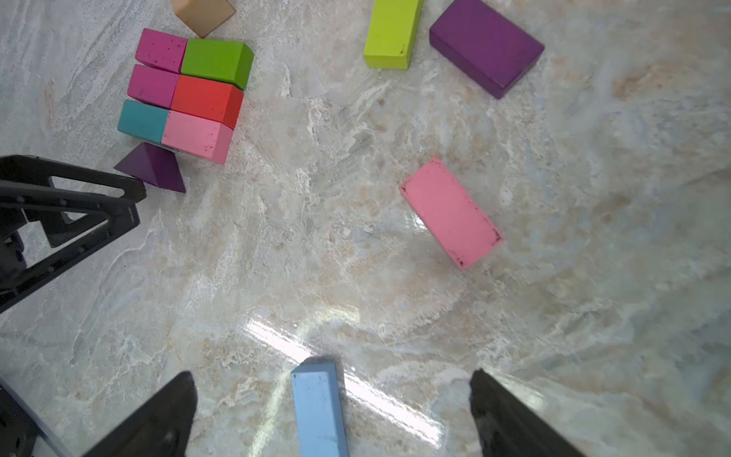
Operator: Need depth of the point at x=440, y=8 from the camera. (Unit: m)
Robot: 0.196m
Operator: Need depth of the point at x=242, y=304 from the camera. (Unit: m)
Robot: 0.217m
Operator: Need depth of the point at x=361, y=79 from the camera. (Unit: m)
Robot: 0.205m
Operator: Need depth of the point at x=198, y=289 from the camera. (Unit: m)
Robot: 0.228m
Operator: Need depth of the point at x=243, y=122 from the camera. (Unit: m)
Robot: 0.226m
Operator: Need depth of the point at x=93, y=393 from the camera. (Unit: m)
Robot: 0.250m
